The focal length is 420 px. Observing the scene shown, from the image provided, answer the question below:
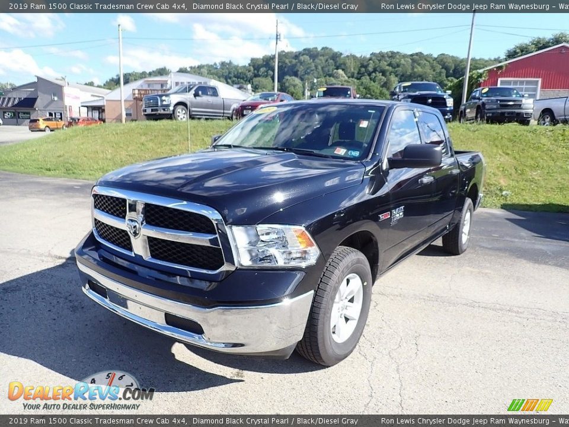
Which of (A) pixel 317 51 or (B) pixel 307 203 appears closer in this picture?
(B) pixel 307 203

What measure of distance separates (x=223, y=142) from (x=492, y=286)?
3274 millimetres

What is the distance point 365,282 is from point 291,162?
106 centimetres

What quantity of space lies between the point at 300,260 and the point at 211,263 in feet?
1.72

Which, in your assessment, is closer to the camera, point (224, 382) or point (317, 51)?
point (224, 382)

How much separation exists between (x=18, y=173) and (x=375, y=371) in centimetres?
1407

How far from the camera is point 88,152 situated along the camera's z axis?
15.5 m

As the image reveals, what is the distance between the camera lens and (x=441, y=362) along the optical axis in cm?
305

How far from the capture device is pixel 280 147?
3.71 meters

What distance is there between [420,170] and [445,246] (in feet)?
6.99

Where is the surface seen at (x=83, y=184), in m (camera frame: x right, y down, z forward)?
(-5.37, -0.78, 11.18)

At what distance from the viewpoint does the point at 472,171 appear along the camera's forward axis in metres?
5.50

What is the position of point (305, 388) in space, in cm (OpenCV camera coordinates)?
(14, 114, 273)

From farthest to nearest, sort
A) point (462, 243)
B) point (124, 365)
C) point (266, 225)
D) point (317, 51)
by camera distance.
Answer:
point (317, 51), point (462, 243), point (124, 365), point (266, 225)

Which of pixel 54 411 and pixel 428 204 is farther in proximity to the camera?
pixel 428 204

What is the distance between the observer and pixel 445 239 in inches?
220

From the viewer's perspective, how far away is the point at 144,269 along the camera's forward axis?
8.66 feet

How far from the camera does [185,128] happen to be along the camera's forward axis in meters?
15.7

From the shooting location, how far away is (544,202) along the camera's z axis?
9945mm

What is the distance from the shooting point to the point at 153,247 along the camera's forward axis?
262 centimetres

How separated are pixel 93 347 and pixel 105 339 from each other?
0.44 ft

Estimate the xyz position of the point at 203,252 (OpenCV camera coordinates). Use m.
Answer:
(-0.47, 0.23, 2.46)

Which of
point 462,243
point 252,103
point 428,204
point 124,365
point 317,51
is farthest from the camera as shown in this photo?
point 317,51
